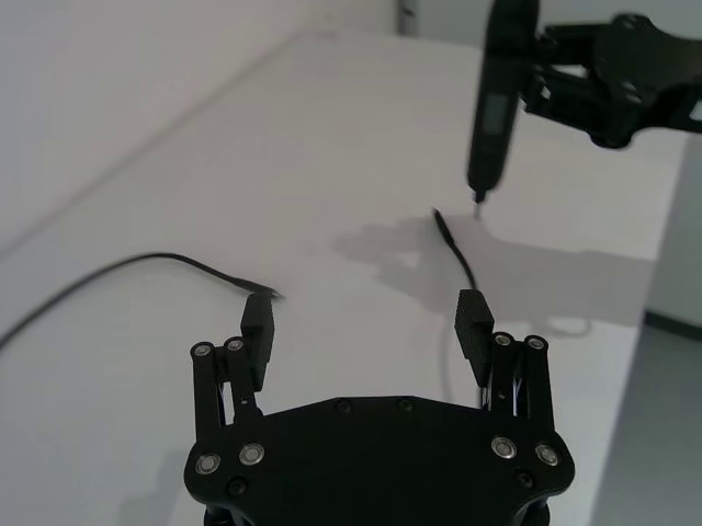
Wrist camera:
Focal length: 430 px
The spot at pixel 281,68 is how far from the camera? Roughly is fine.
Roughly 65 centimeters.

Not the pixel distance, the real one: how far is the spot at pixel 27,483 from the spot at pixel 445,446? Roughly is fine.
Roughly 28 centimeters in a straight line.

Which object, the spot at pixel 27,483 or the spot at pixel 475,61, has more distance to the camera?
The more distant is the spot at pixel 475,61.

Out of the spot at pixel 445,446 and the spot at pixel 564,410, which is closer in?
Should be the spot at pixel 445,446.

